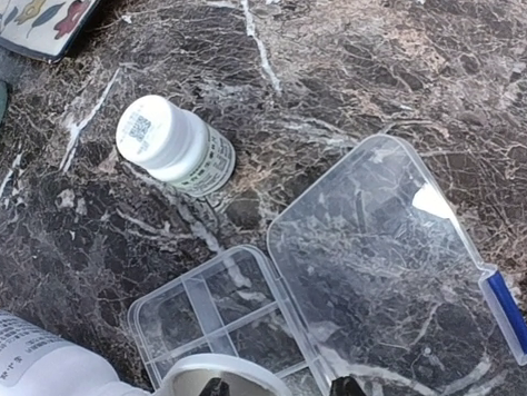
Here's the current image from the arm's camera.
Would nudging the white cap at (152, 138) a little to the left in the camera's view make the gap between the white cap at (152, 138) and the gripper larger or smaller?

Larger.

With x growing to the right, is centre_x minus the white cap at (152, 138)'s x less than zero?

No.

